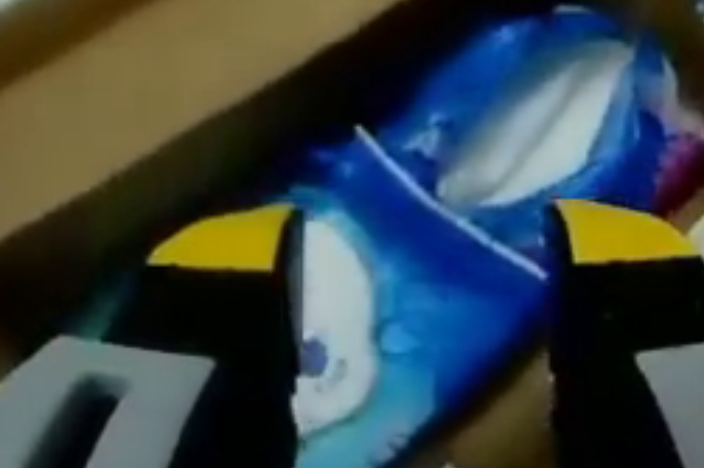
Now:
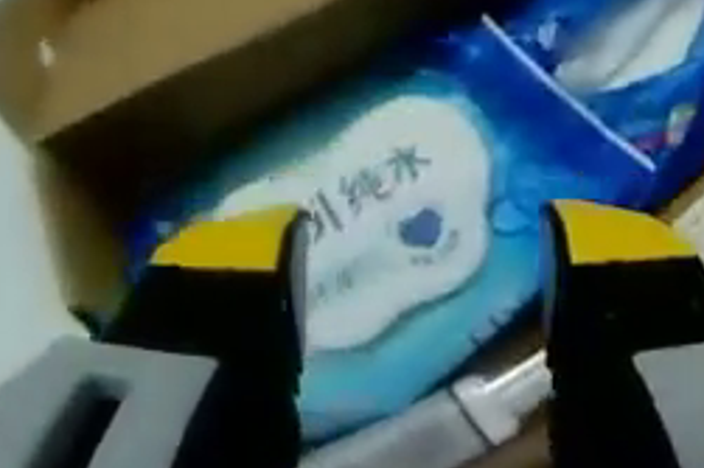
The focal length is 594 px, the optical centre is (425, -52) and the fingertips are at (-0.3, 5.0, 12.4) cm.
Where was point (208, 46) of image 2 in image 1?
[91, 167]
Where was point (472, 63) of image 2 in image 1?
[347, 179]
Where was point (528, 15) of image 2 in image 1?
[407, 121]
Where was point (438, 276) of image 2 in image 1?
[330, 403]
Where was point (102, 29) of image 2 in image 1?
out of view
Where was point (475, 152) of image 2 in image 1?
[356, 275]
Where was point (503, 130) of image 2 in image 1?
[386, 249]
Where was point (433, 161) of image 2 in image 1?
[313, 288]
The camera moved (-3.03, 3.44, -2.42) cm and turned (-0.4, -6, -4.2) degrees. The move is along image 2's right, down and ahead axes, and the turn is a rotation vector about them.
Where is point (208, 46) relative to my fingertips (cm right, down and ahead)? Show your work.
In image 1: (91, 167)
Lens distortion: too large to triangulate
Estimated depth ~ 19.0 cm
Right of the camera ~ -7.3 cm
Down from the camera ~ 3.3 cm
From the fingertips = (right, down, depth) - fingertips = (-7.3, 3.3, 19.0) - (-0.3, 5.0, 12.4) = (-7.0, -1.7, 6.6) cm
Is that point where the fingertips would close? no
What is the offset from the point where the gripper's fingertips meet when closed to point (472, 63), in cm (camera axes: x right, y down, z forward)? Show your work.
In image 1: (347, 179)
Lens distortion: too large to triangulate
Estimated depth ~ 22.2 cm
Right of the camera = (x - centre x) * depth / focal length = (472 - 425) * 22.2 / 594 = 1.8 cm
Down from the camera = (y - centre y) * depth / focal length = (63 - (-52)) * 22.2 / 594 = 4.3 cm
From the fingertips = (right, down, depth) - fingertips = (1.8, 4.3, 22.2) - (-0.3, 5.0, 12.4) = (2.1, -0.7, 9.8) cm
Is that point where the fingertips would close? no
